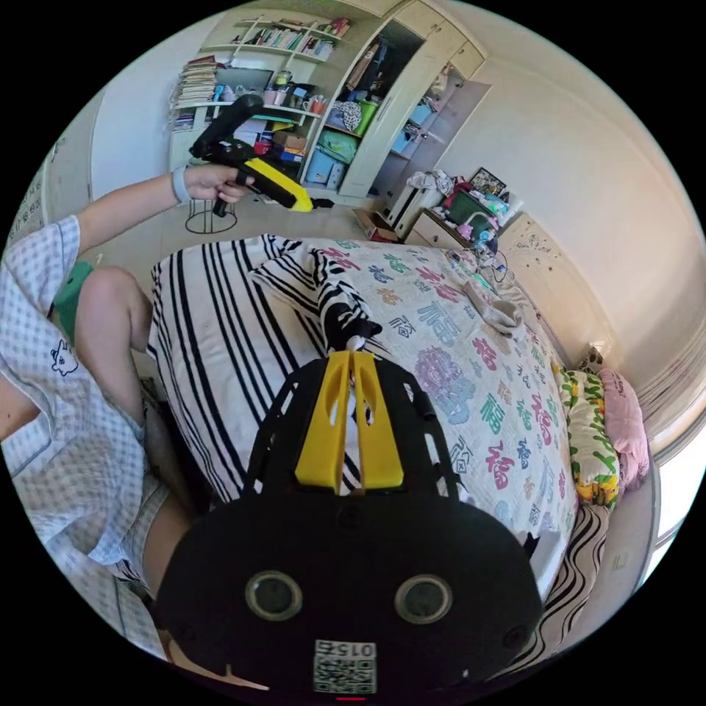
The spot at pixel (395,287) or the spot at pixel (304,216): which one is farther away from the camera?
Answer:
the spot at pixel (304,216)
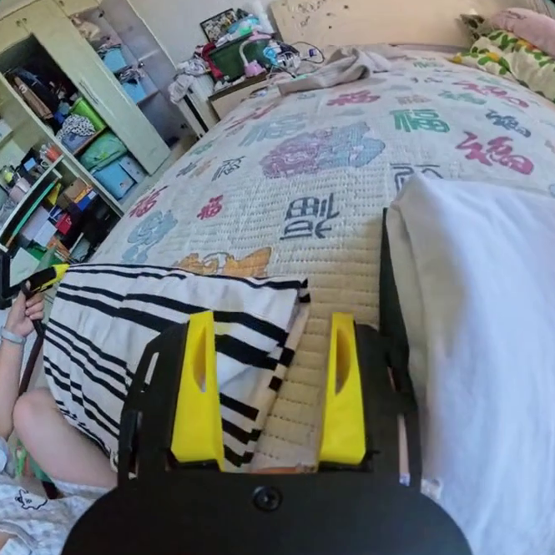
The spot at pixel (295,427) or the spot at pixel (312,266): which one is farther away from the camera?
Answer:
the spot at pixel (312,266)
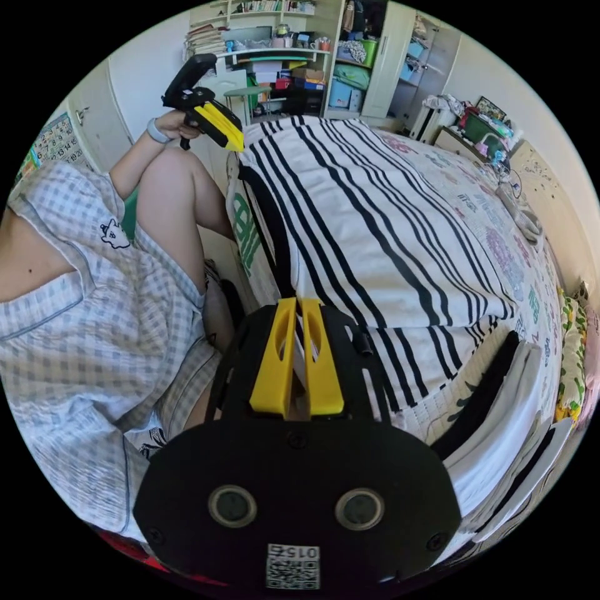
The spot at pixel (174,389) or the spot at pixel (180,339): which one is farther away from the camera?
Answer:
the spot at pixel (180,339)
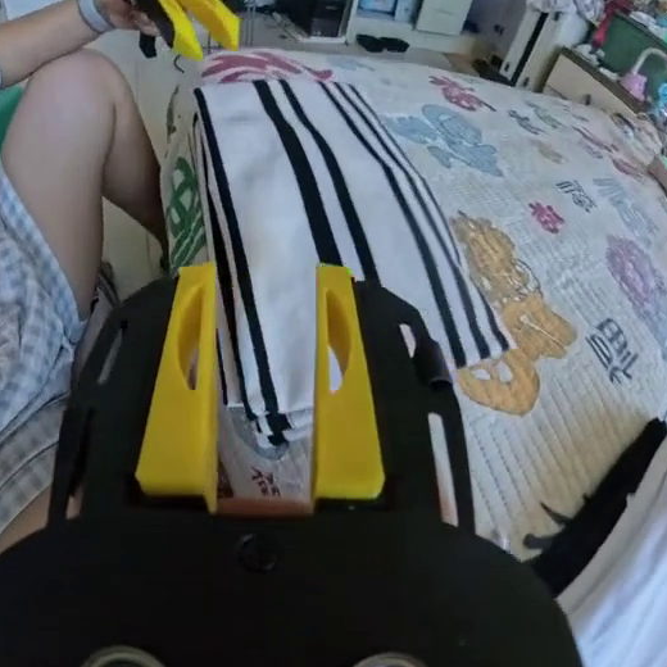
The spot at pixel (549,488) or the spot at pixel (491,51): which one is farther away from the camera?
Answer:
the spot at pixel (491,51)
